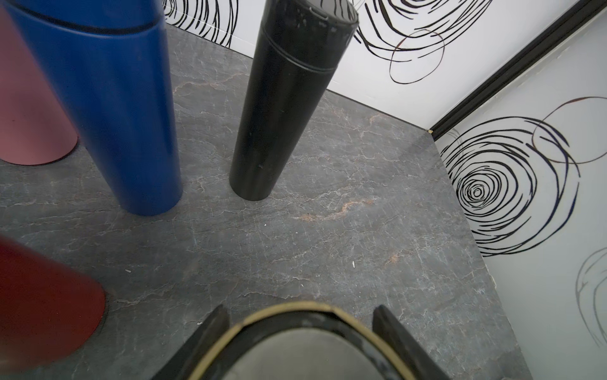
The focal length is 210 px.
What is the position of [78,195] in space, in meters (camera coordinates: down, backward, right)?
(0.003, -0.223, -0.235)

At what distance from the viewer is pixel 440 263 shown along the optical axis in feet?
1.294

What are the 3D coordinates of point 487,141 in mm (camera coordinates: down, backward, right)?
(-122, -542, 476)

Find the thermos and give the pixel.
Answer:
(301, 349)

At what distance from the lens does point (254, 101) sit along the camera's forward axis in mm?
185

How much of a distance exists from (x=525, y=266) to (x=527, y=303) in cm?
6.7

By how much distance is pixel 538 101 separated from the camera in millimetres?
463

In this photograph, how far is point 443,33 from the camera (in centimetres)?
45.8

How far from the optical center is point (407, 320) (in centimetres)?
31.3

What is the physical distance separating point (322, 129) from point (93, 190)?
359 mm

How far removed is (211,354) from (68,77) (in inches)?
5.54

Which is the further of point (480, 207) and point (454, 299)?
point (480, 207)

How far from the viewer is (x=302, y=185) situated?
1.142ft

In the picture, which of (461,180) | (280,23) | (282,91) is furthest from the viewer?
(461,180)

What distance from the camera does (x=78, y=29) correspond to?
0.091m

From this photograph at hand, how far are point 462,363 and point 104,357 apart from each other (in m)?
0.445

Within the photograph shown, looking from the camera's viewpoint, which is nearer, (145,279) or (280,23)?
(280,23)

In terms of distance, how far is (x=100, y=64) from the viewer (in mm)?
104
